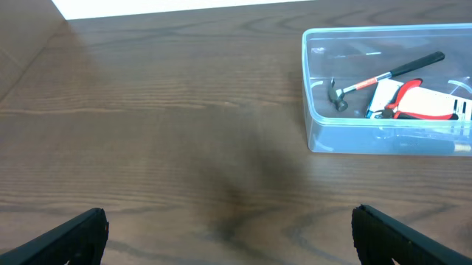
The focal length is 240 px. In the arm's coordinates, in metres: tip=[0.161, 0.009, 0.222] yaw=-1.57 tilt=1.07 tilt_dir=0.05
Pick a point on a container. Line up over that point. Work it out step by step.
Container: pixel (349, 54)
Where the gripper would land: below the image
Error right in the image ≈ 0.176 m
Error up in the image ≈ 0.315 m
Image right, in the arm's axes = (cos(yaw), sin(yaw)) = (cos(-1.57), sin(-1.57)) = (0.001, -1.000)
Image up, in the arm's axes = (-sin(yaw), cos(yaw)) = (1.000, 0.001)
Move = error right × image right + error up × image up = 0.176 × (0.001, -1.000) + 0.315 × (1.000, 0.001) = (0.315, -0.176) m
Goal = tip + move = (0.161, 0.009) + (0.315, -0.176) = (0.476, -0.167) m
Length of the move = √(0.315² + (-0.176)²) = 0.361 m
Lined up already (within 0.02 m)? 0.361 ≥ 0.02, so no
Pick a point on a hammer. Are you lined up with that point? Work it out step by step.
Hammer: pixel (336, 94)
Where the gripper would land: below the image
Error right in the image ≈ 0.152 m
Error up in the image ≈ 0.263 m
Image right, in the arm's axes = (cos(yaw), sin(yaw)) = (cos(-1.57), sin(-1.57)) = (0.001, -1.000)
Image up, in the arm's axes = (-sin(yaw), cos(yaw)) = (1.000, 0.001)
Move = error right × image right + error up × image up = 0.152 × (0.001, -1.000) + 0.263 × (1.000, 0.001) = (0.263, -0.152) m
Goal = tip + move = (0.161, 0.009) + (0.263, -0.152) = (0.424, -0.143) m
Length of the move = √(0.263² + (-0.152)²) = 0.304 m
Lined up (within 0.02 m)? 0.304 ≥ 0.02, so no
